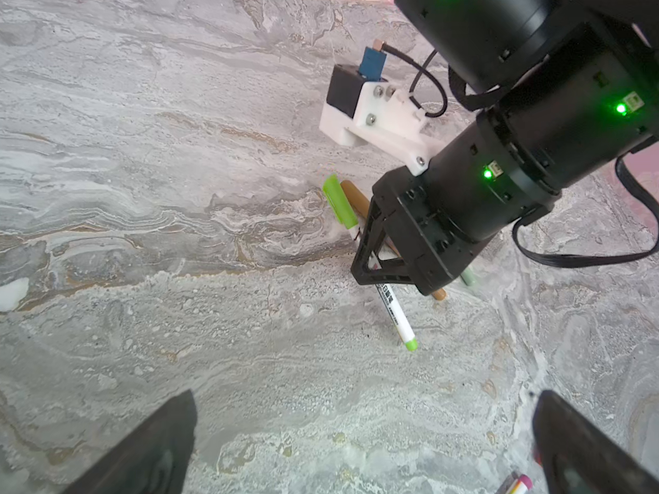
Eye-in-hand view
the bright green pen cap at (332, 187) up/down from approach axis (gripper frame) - down 3 centimeters
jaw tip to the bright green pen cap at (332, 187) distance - 22 centimeters
